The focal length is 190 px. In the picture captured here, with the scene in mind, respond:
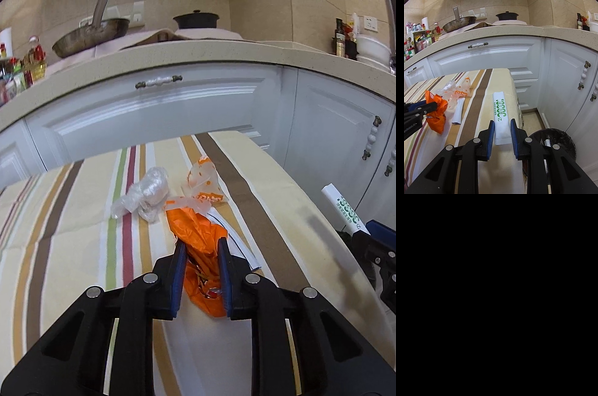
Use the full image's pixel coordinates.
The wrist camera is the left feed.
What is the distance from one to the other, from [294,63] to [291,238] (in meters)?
0.54

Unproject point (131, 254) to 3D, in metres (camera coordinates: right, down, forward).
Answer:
(-0.071, 0.060, 0.187)

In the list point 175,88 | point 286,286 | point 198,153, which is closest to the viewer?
point 286,286

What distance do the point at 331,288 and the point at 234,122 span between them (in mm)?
547

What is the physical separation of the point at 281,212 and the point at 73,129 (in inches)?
20.32

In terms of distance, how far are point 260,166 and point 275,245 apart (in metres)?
0.15

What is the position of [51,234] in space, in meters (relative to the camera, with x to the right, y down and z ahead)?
(-0.215, 0.054, 0.209)

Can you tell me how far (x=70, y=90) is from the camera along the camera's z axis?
1.046ft

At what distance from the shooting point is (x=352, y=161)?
1.223ft

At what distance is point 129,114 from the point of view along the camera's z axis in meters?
0.44

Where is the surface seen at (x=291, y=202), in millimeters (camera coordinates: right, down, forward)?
(121, 5, 223)

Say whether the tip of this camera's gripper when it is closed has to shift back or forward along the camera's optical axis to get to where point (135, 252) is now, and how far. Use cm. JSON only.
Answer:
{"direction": "forward", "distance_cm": 5.7}

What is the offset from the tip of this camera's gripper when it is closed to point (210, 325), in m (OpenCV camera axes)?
(0.005, 0.071, -0.001)

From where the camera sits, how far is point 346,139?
14.64 inches

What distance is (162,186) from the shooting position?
8.46 inches

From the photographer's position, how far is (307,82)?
0.42 m

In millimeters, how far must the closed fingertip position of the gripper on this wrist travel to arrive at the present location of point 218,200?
98

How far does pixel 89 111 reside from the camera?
391 mm

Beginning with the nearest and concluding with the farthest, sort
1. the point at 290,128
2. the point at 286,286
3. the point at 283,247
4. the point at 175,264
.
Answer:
the point at 175,264 < the point at 286,286 < the point at 283,247 < the point at 290,128

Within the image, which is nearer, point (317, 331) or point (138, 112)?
point (317, 331)

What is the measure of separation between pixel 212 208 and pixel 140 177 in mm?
137

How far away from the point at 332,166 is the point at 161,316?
1.920ft

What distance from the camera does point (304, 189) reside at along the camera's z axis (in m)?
0.61

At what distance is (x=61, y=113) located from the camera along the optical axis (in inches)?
13.97

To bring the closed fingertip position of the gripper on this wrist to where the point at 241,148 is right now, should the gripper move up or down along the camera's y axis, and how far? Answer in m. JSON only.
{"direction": "up", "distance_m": 0.128}

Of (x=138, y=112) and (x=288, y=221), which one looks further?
(x=138, y=112)
